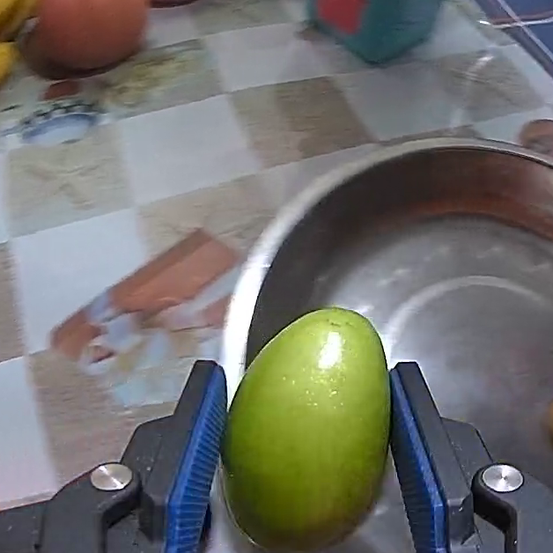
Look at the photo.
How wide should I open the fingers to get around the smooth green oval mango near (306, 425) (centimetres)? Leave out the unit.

3.2

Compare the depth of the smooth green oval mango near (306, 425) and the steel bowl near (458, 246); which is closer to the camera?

smooth green oval mango

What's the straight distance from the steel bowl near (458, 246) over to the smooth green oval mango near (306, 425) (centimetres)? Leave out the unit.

18.4

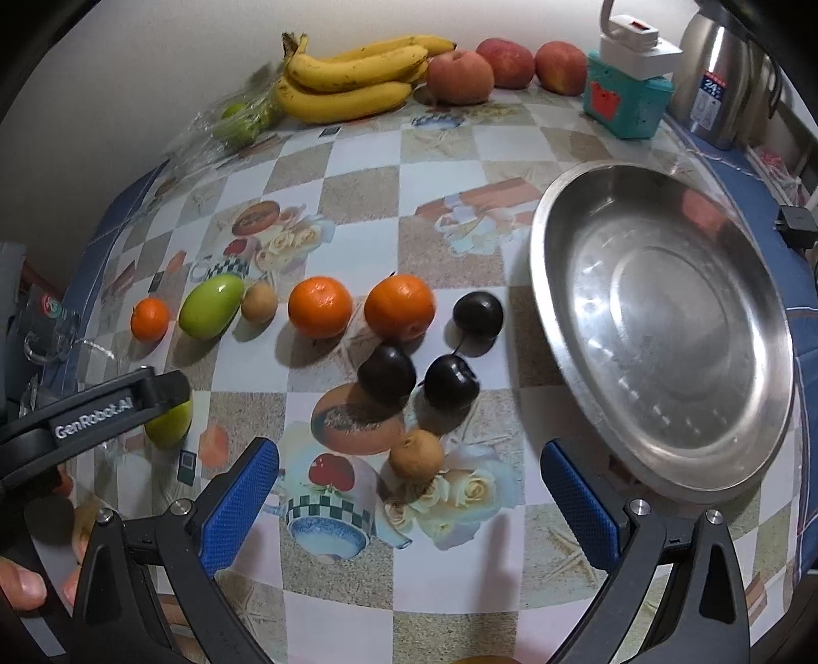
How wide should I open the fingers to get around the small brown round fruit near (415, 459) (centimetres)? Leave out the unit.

2.5

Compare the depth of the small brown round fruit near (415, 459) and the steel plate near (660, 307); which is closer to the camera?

small brown round fruit

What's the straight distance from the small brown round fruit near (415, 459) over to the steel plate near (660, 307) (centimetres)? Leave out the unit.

17.9

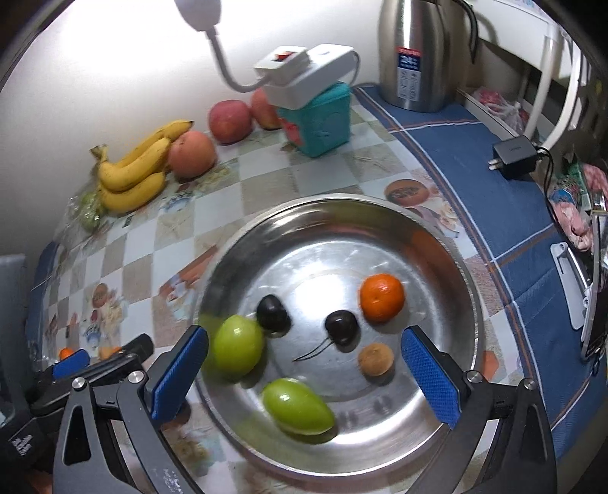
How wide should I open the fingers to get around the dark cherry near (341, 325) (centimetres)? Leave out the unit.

2.4

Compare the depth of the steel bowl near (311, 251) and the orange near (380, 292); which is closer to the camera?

orange

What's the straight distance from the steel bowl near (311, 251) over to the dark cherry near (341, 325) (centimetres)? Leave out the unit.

7.8

